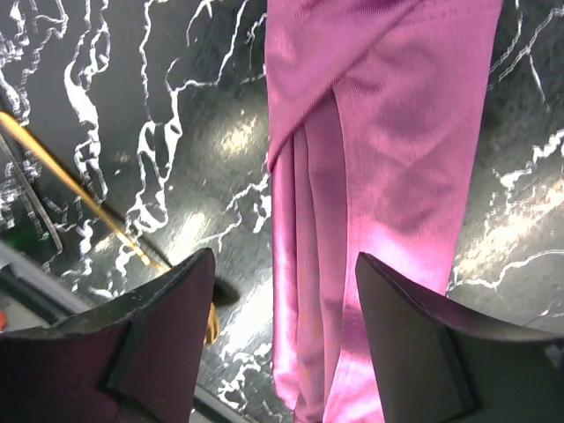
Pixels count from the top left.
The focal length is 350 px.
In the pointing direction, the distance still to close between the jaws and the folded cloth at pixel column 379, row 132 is 35 mm.
